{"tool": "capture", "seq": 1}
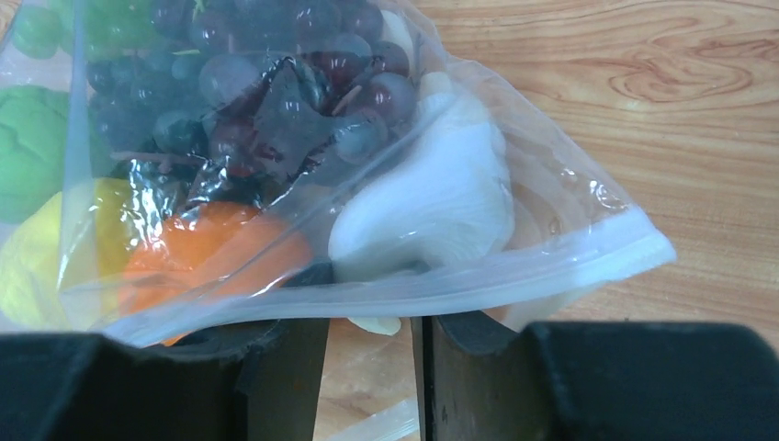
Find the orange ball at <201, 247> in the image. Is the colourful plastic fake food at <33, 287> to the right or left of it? left
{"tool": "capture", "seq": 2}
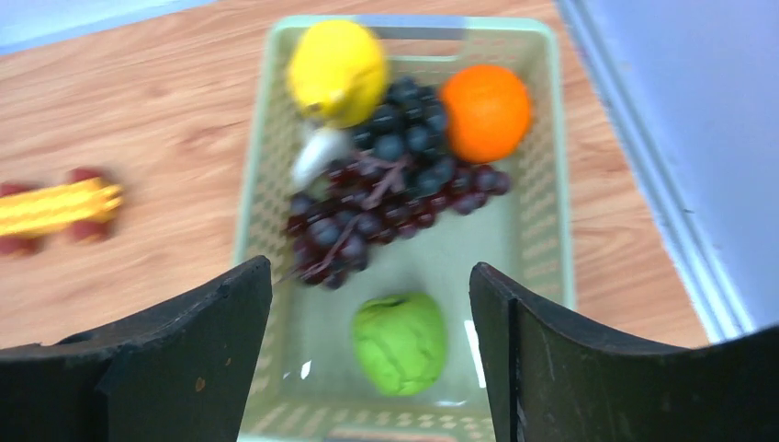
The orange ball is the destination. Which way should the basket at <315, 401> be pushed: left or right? right
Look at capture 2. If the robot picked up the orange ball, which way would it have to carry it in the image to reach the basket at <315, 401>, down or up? down
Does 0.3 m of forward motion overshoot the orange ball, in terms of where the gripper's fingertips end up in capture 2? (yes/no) yes
